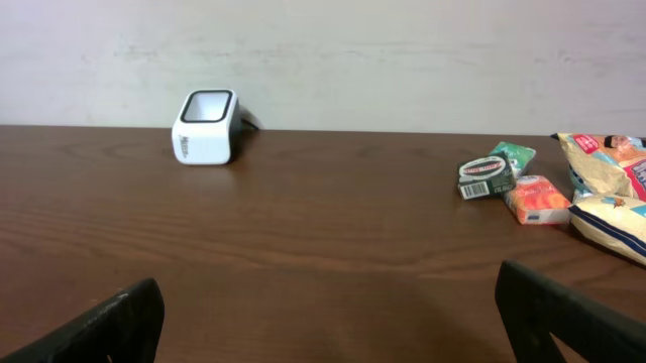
Is the separation between the orange packet at 535,200 and the tool tip below 20cm?
No
